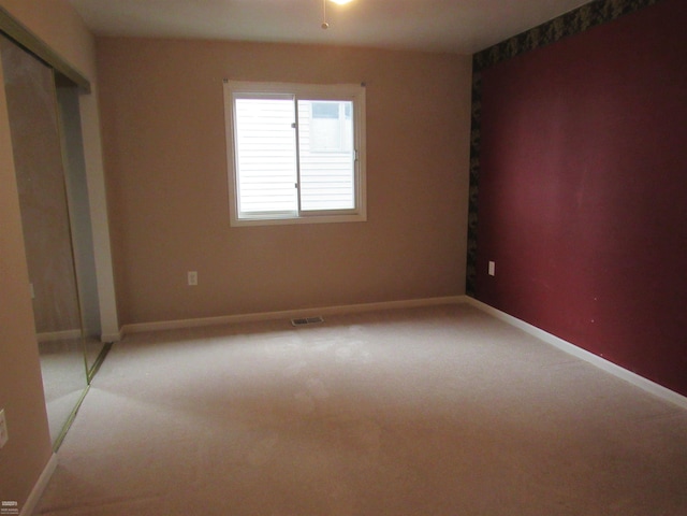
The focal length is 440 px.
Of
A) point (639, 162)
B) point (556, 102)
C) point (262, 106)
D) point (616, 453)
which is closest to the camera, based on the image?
point (616, 453)

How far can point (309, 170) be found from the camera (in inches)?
154

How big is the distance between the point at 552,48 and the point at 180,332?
3.64 meters

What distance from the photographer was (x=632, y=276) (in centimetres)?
269

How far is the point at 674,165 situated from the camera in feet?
7.87

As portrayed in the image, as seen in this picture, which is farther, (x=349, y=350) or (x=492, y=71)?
(x=492, y=71)

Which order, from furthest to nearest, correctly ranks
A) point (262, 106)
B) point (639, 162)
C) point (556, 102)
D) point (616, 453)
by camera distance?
point (262, 106)
point (556, 102)
point (639, 162)
point (616, 453)

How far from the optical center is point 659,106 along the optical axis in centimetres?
246

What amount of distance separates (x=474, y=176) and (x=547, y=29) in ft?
4.51

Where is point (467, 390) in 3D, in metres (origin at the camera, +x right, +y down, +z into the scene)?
(0.74, 0.80, 2.62)

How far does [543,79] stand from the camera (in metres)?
3.28

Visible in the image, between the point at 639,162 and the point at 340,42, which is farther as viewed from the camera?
the point at 340,42

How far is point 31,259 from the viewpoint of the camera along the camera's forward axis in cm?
205

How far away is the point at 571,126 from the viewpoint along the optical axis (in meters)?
3.06

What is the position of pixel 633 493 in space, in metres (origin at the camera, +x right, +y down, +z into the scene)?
(1.17, 0.95, 1.76)

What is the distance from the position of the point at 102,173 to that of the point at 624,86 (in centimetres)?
360

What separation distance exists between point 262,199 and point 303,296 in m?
0.96

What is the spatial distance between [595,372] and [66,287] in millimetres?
3321

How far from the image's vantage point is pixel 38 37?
2.15 m

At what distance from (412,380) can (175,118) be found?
274 cm

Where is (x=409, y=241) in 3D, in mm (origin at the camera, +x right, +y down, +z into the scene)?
(643, -162, 4254)

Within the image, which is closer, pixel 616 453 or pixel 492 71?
pixel 616 453

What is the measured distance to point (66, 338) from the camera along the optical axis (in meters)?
2.48
